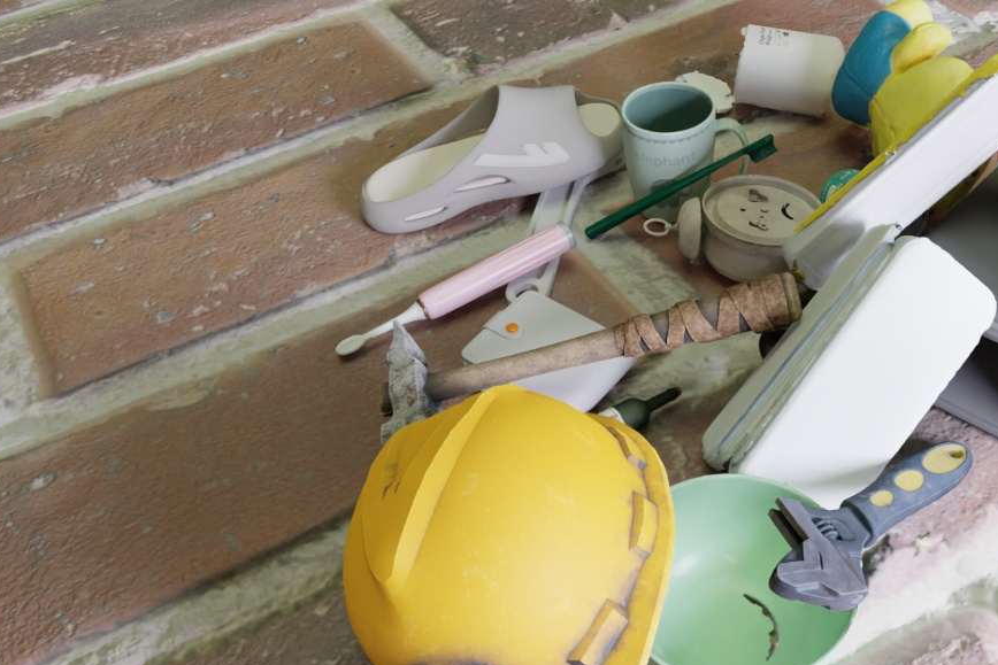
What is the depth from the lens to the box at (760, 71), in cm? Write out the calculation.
Edges: (675, 79), (833, 84)
Real span across the view ≈ 15.9 cm
Apparent span = √((833 - 675)² + (84 - 79)²) = 158 px
Focal length ≈ 1060 px
Distance from the camera = focal length · real span / apparent span = 1060 · 15.9 / 158 = 106.7 cm
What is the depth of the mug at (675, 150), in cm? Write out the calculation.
Edges: (622, 144), (748, 144)
Real span across the view ≈ 11.3 cm
Apparent span = 748 - 622 = 126 px
Distance from the camera = focal length · real span / apparent span = 1060 · 11.3 / 126 = 95.1 cm
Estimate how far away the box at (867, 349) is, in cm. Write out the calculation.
Edges: (950, 255), (769, 480)
Real span across the view ≈ 20.3 cm
Apparent span = √((950 - 769)² + (480 - 255)²) = 289 px
Distance from the camera = focal length · real span / apparent span = 1060 · 20.3 / 289 = 74.5 cm
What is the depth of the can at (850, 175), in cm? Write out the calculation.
Edges: (824, 181), (927, 225)
Real span across the view ≈ 9.4 cm
Apparent span = √((927 - 824)² + (225 - 181)²) = 112 px
Distance from the camera = focal length · real span / apparent span = 1060 · 9.4 / 112 = 89.0 cm
